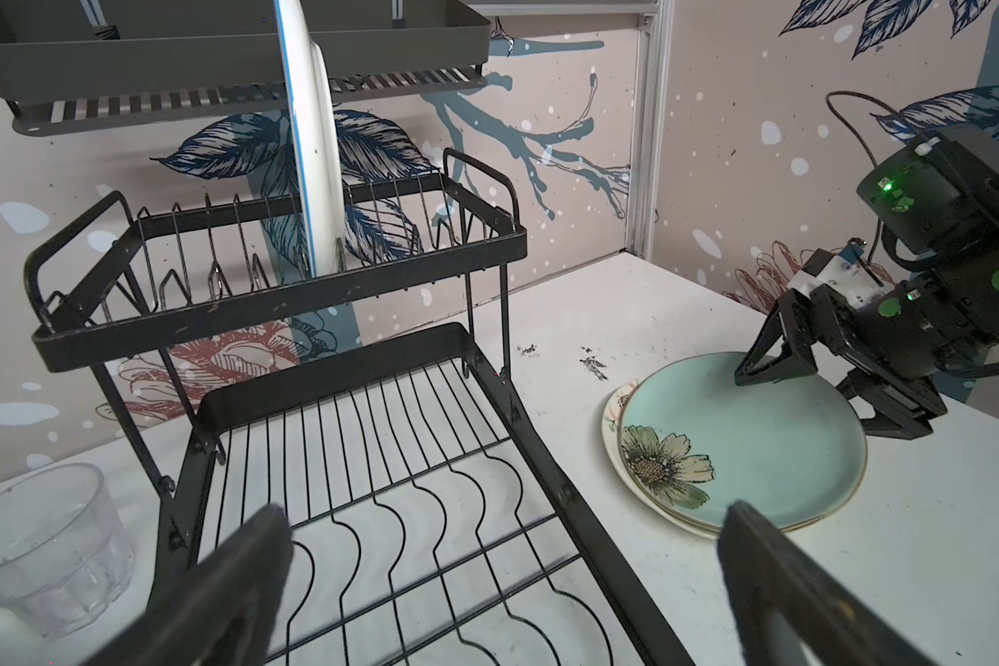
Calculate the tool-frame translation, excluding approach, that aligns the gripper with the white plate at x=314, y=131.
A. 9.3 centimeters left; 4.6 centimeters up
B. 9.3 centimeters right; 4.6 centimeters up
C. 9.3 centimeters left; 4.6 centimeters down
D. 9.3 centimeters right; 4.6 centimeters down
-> A. 9.3 centimeters left; 4.6 centimeters up
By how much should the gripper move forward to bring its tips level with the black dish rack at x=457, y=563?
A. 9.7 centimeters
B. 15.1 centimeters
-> B. 15.1 centimeters
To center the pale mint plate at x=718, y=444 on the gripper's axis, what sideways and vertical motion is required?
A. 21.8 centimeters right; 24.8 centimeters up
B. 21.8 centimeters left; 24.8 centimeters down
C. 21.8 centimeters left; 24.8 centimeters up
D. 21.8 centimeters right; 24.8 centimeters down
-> D. 21.8 centimeters right; 24.8 centimeters down
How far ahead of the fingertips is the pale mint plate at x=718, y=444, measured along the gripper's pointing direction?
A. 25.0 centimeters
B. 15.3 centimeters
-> A. 25.0 centimeters
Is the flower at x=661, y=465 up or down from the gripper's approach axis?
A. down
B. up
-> A. down
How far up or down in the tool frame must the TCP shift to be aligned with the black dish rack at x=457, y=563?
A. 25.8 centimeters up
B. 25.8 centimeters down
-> B. 25.8 centimeters down
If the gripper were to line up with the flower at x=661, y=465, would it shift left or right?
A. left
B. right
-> B. right
